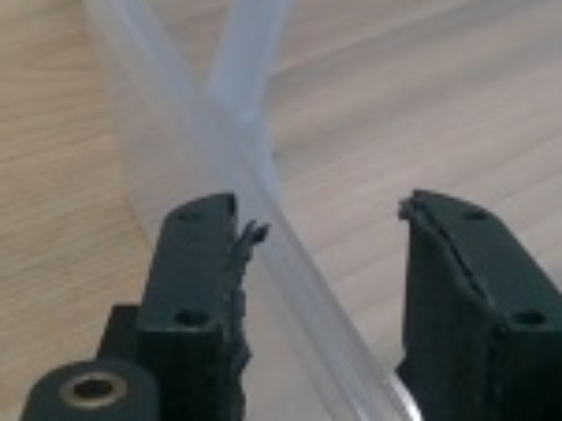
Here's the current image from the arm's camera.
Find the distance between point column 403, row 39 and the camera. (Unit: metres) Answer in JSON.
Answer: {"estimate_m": 0.272}
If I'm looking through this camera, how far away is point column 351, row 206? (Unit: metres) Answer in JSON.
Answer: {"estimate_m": 0.231}
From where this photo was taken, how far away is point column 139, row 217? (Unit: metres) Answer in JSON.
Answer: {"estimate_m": 0.221}
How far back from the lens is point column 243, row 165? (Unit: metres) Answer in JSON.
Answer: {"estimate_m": 0.096}
